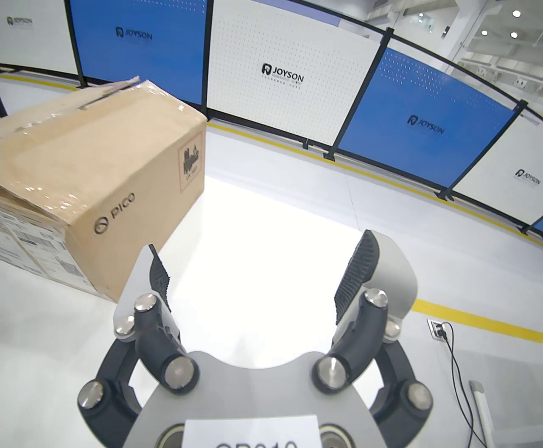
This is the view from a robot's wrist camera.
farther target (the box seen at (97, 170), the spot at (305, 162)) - the spot at (305, 162)
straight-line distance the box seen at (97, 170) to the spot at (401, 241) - 6 feet
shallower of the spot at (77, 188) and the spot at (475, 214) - the spot at (77, 188)
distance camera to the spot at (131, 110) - 1 foot
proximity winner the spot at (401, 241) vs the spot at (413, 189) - the spot at (401, 241)
